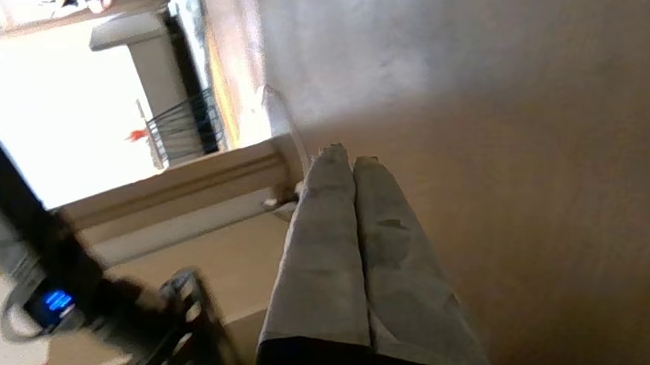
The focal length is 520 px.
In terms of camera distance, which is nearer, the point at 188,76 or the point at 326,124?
the point at 326,124

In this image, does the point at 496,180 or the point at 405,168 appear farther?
the point at 405,168

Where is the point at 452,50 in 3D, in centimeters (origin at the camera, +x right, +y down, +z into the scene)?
(13.9, -14.4, 57.2)

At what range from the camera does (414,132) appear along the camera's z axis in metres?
0.727

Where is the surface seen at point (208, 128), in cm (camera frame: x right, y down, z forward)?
(-74.7, -34.5, 330.6)

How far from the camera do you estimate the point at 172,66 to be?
316.4 cm

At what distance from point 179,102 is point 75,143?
675mm

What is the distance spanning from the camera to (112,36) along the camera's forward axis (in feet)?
9.867

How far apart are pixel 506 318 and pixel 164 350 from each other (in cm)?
42.5

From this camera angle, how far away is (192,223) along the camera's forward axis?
1.473m

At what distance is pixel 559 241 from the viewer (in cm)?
51.4

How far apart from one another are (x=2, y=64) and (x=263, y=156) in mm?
2259

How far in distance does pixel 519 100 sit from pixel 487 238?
0.673 feet

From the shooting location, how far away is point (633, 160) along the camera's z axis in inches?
15.71

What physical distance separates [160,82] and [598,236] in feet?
10.009

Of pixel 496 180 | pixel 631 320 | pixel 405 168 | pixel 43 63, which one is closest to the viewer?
pixel 631 320

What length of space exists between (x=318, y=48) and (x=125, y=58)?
97.06 inches

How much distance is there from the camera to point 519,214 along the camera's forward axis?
1.834ft

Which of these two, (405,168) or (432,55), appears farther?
(405,168)

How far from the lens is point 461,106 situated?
59.2cm

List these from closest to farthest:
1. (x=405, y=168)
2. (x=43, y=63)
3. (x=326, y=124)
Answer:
(x=405, y=168) → (x=326, y=124) → (x=43, y=63)

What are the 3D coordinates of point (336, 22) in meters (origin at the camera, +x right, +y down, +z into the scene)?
(0.019, -0.263, 0.857)

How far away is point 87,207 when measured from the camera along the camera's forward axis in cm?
139.1
